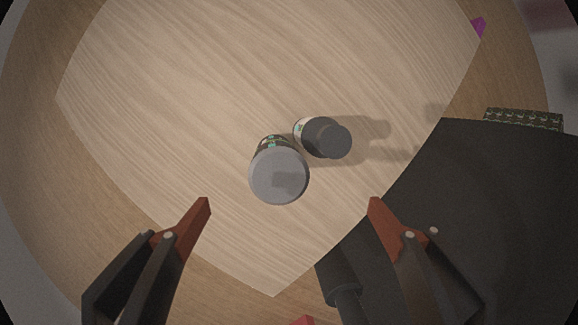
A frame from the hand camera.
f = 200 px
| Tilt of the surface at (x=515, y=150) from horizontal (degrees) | 90 |
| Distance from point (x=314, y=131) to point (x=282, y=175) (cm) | 5.3 |
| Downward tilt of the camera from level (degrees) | 76 |
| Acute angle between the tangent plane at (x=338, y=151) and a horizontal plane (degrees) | 0 |
